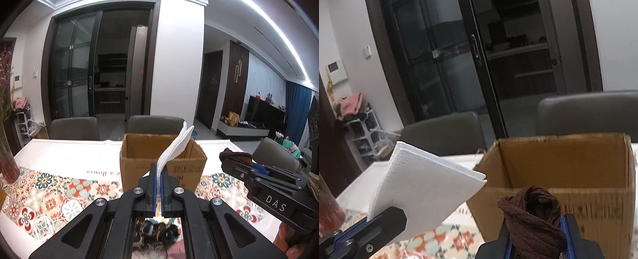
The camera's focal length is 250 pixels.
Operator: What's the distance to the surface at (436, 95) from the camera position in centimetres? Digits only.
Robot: 192.8
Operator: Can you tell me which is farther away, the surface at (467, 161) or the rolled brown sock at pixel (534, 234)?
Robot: surface at (467, 161)
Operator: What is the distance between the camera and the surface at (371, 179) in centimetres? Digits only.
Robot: 89.0
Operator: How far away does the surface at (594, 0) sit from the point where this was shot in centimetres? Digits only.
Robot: 108.1
